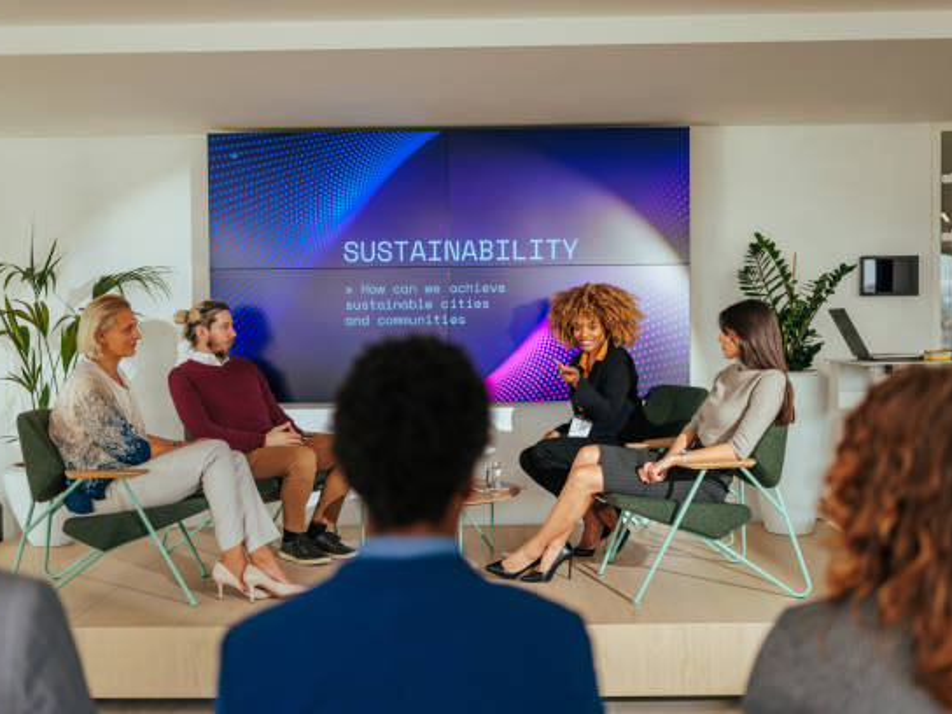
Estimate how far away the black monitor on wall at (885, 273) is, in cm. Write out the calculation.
Edge pixels: (858, 275), (919, 275)
Actual span ≈ 39.8 cm
Span in the image = 919 - 858 = 61 px
Focal length ≈ 850 px
Distance = focal length · actual span / span in the image = 850 · 39.8 / 61 = 554.6 cm
